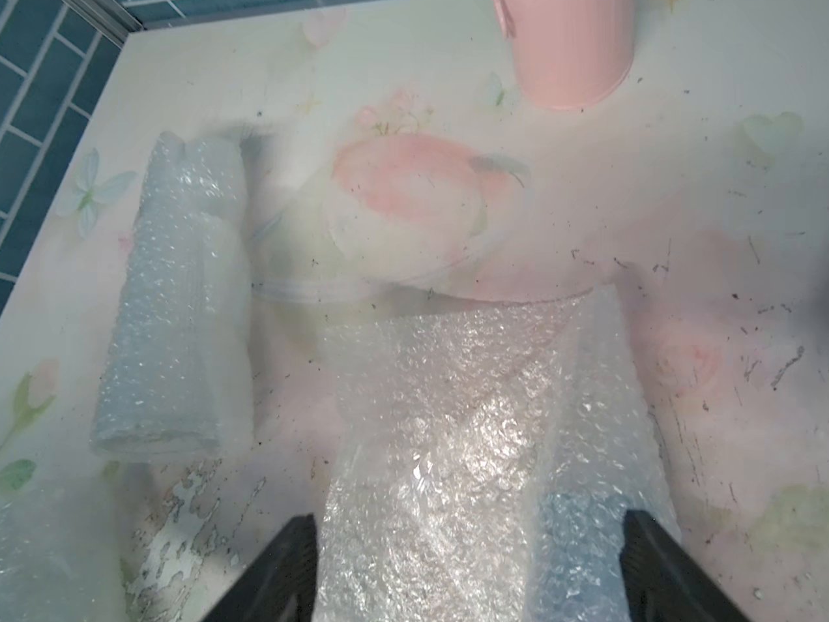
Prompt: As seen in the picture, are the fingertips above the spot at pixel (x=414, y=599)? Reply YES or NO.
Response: YES

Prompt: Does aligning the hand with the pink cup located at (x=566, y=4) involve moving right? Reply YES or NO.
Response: YES

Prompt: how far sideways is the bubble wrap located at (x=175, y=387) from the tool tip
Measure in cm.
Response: 18 cm left

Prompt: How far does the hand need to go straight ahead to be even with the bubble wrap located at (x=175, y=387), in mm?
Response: 159 mm

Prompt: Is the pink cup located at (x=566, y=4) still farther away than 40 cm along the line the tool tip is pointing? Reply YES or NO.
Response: NO

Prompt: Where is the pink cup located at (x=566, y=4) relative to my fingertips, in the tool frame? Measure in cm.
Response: 6 cm right, 11 cm up, 24 cm forward

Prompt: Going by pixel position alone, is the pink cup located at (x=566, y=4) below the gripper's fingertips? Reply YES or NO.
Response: NO

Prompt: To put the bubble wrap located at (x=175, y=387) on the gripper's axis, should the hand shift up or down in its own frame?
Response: down

